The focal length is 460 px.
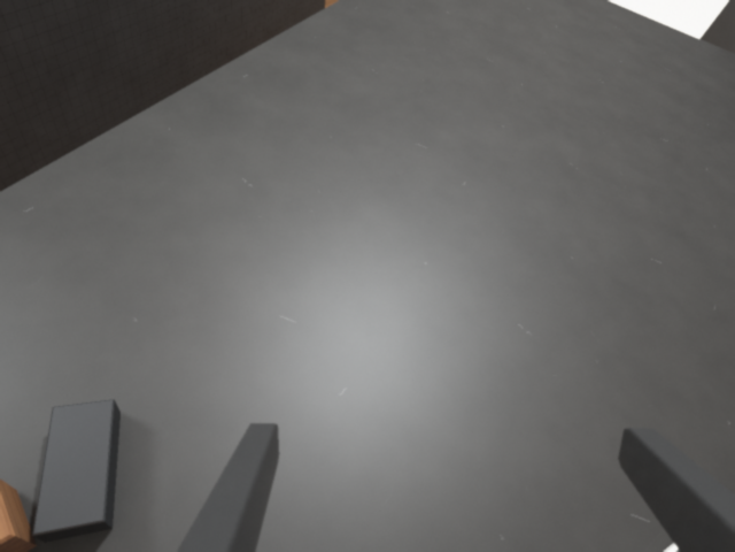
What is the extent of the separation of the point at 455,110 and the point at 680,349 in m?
0.372

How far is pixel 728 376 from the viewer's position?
0.417m

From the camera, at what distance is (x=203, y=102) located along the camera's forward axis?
49.3 cm

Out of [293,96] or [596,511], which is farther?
[293,96]

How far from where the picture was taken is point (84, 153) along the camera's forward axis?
0.411 m

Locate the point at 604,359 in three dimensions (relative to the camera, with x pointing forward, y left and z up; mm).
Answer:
(398, -205, -72)

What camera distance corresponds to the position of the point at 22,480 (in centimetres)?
25.4

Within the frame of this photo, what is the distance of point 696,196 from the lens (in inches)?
23.61

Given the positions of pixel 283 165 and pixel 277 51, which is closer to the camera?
pixel 283 165

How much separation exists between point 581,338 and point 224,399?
30.2cm

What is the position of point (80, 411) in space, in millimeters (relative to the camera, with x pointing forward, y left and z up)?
(262, 163, -77)

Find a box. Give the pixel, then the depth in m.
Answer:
(78, 472), 0.244 m

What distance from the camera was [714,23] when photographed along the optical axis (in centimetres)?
132.5

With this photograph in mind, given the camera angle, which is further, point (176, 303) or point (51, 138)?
point (51, 138)

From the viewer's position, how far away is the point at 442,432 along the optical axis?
32.5cm

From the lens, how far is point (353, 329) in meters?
0.361

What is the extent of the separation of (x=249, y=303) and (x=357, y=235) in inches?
4.79

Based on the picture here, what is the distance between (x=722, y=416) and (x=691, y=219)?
275 mm
